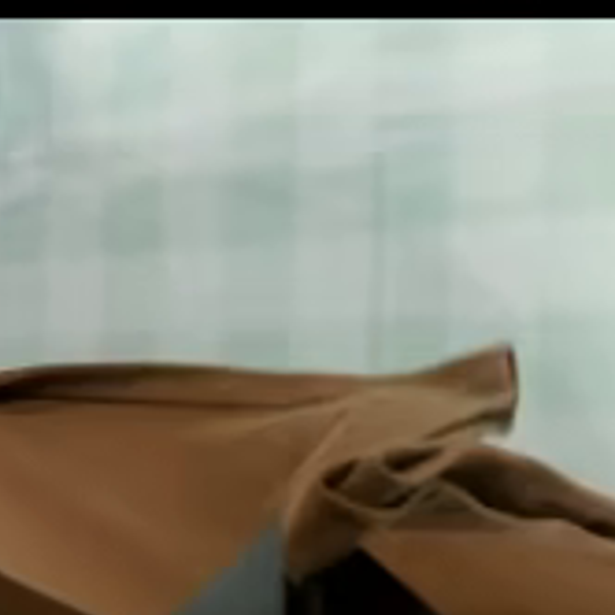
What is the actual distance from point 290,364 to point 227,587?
0.26 m

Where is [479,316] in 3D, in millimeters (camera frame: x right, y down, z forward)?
(75, 4, 370)

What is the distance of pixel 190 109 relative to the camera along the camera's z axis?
454 mm

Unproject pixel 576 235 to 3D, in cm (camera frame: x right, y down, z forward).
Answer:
(11.1, -3.0, 35.7)

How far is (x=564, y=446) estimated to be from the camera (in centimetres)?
34.6

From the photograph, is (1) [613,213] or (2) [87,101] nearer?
(1) [613,213]

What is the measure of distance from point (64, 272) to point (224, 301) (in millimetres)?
110

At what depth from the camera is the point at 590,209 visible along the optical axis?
0.36m

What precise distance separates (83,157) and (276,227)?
0.442 ft

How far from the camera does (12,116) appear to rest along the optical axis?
51.2 centimetres

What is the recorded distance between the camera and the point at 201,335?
17.05 inches

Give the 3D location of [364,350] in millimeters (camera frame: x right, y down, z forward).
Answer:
(26, 20, 392)

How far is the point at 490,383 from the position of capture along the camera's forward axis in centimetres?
36.3

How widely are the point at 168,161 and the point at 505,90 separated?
0.18 meters

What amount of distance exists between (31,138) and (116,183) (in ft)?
0.24

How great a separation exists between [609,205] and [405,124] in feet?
0.33

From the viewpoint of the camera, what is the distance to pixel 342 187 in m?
0.41

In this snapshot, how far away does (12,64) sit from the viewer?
0.51 metres

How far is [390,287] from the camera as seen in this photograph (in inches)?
15.37
